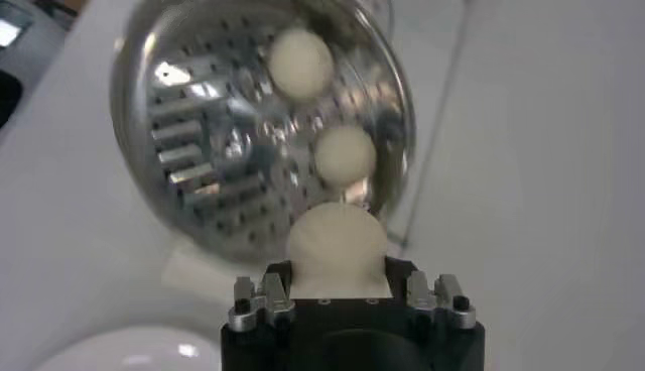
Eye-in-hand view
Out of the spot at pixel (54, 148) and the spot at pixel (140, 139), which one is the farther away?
The spot at pixel (54, 148).
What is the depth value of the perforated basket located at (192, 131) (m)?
0.345 meters.
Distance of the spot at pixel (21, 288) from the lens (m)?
0.386 meters.
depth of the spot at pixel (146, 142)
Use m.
0.315 meters.
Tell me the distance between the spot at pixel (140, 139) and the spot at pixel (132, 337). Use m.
0.272 meters.
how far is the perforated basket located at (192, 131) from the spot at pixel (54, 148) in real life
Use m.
0.212 meters.
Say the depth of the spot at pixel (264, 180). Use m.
0.374 meters.
